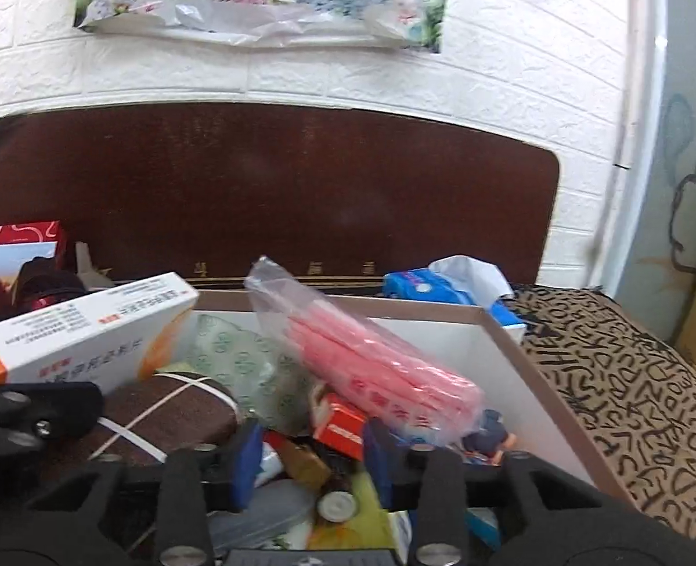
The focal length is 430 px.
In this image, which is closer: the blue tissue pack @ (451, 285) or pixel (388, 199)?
the blue tissue pack @ (451, 285)
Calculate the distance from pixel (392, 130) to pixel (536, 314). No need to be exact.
0.29 meters
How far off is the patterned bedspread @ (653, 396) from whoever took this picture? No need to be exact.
0.36 meters
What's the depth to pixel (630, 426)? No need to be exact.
0.32 meters
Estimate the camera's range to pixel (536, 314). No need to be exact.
0.51 meters
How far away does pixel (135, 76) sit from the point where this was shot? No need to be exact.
0.39 meters
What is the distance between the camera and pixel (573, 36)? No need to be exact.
0.52 meters
